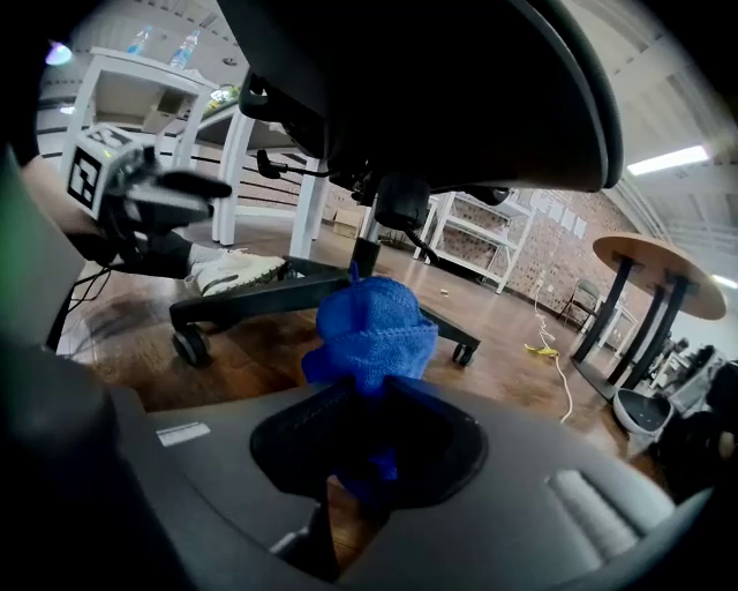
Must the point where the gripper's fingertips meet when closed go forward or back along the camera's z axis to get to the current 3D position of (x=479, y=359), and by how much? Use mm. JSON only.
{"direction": "forward", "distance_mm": 376}

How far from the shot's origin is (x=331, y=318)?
0.365ft

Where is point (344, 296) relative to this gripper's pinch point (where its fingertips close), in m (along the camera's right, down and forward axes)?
(-0.010, -0.049, 0.006)

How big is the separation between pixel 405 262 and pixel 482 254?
152.2cm

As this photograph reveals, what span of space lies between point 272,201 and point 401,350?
9.765ft

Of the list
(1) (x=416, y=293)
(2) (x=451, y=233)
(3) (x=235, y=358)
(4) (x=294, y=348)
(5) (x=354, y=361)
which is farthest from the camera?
(2) (x=451, y=233)

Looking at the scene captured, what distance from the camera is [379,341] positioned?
10.0 cm

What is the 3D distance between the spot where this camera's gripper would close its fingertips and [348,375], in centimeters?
1.1

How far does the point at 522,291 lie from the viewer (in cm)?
221.4

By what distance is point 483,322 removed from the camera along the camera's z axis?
806 millimetres

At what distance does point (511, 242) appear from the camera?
1.640 m

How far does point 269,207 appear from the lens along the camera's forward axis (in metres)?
2.267

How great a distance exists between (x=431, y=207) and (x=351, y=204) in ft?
4.529

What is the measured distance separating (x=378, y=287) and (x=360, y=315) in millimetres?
21

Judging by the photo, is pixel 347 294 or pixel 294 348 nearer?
pixel 347 294

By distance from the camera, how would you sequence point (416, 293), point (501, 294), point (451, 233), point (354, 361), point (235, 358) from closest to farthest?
1. point (354, 361)
2. point (235, 358)
3. point (416, 293)
4. point (501, 294)
5. point (451, 233)

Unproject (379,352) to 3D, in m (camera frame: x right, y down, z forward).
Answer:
(0.006, 0.037, 0.100)

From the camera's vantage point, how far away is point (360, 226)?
6.999 ft

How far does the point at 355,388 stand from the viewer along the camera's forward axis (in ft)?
0.315

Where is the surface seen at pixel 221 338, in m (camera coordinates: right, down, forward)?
(-0.300, 0.099, 0.283)

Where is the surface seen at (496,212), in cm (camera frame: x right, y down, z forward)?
(181.5, -111.2, 206.5)

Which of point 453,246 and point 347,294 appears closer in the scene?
point 347,294

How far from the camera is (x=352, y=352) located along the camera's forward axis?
100mm

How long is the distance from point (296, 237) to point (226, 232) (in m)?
0.481

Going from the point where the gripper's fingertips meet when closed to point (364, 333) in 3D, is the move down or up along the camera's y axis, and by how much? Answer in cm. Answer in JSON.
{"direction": "up", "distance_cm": 2.8}

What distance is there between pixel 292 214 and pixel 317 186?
2.570 m

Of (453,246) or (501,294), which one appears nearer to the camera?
(501,294)
